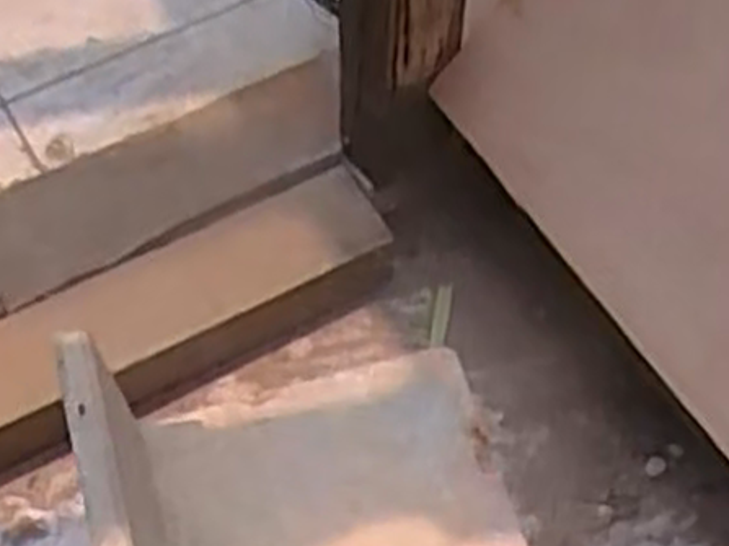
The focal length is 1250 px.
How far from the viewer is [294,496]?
0.667 m

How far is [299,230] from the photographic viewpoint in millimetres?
788

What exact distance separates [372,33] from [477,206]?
5.72 inches

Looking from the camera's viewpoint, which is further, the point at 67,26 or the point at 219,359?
the point at 67,26

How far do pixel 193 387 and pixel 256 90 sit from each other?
21.2 cm

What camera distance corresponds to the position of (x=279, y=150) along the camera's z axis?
0.824 metres

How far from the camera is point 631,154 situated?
0.653 metres

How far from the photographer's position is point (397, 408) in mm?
690

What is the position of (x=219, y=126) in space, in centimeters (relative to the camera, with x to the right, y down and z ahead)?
(-9.7, -9.8, 84.0)

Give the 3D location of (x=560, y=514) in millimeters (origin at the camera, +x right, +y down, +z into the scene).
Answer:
(118, 146, 747)

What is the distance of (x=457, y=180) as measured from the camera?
79.4 centimetres

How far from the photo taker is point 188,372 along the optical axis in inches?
30.53

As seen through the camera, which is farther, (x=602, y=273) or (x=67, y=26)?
(x=67, y=26)

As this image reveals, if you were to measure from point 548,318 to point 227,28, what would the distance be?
1.066ft

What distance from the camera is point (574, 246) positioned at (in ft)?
2.198

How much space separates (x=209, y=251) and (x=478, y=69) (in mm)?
202

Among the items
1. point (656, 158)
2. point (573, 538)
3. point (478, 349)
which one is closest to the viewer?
point (656, 158)

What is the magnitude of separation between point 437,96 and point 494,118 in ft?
0.145

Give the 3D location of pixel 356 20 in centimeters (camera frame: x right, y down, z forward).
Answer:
(-0.5, -14.4, 71.8)

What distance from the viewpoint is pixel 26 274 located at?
2.542 feet

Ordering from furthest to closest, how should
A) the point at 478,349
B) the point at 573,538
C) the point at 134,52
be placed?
the point at 134,52, the point at 478,349, the point at 573,538

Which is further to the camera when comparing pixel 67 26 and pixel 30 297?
pixel 67 26

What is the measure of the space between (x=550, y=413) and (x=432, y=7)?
264 mm
